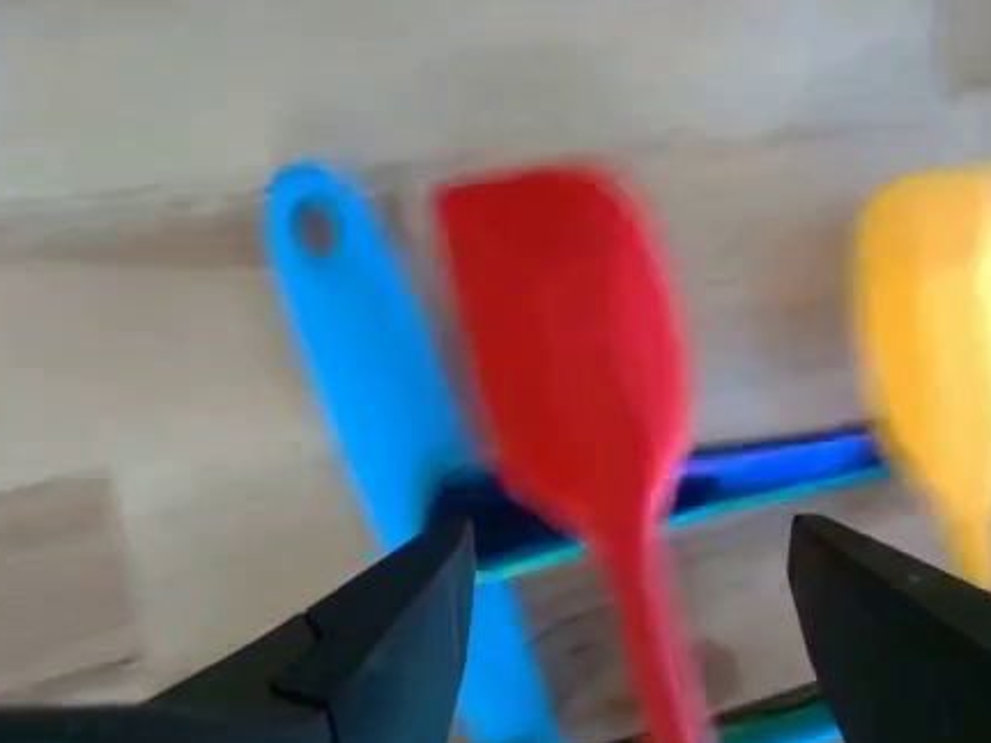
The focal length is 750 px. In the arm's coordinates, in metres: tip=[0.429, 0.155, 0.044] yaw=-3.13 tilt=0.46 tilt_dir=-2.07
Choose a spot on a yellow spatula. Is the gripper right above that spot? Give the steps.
Yellow spatula: at (943, 295)
Spot straight below the gripper: (599, 522)
Offset right in the image ≈ 0.067 m
Offset up in the image ≈ 0.042 m
Image right, in the arm's axes = (cos(yaw), sin(yaw)) = (cos(-3.13), sin(-3.13)) = (-1.000, -0.012)
Image up, in the arm's axes = (-sin(yaw), cos(yaw)) = (0.012, -1.000)
Move = offset right * image right + offset up * image up = 0.067 * (-1.000, -0.012) + 0.042 * (0.012, -1.000) = (-0.066, -0.043) m
Goal = tip + move = (0.429, 0.155) + (-0.066, -0.043) = (0.363, 0.112) m
Distance to move = sqrt((-0.066)^2 + (-0.043)^2) = 0.079 m
Lined up (within 0.02 m)? 0.079 >= 0.02, so no
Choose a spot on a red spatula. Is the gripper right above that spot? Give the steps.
Red spatula: at (550, 254)
Spot straight below the gripper: (599, 522)
Offset right in the image ≈ -0.009 m
Offset up in the image ≈ 0.047 m
Image right, in the arm's axes = (cos(yaw), sin(yaw)) = (cos(-3.13), sin(-3.13)) = (-1.000, -0.012)
Image up, in the arm's axes = (-sin(yaw), cos(yaw)) = (0.012, -1.000)
Move = offset right * image right + offset up * image up = -0.009 * (-1.000, -0.012) + 0.047 * (0.012, -1.000) = (0.010, -0.047) m
Goal = tip + move = (0.429, 0.155) + (0.010, -0.047) = (0.439, 0.108) m
Distance to move = sqrt(0.010^2 + (-0.047)^2) = 0.048 m
Lined up (within 0.02 m)? 0.048 >= 0.02, so no
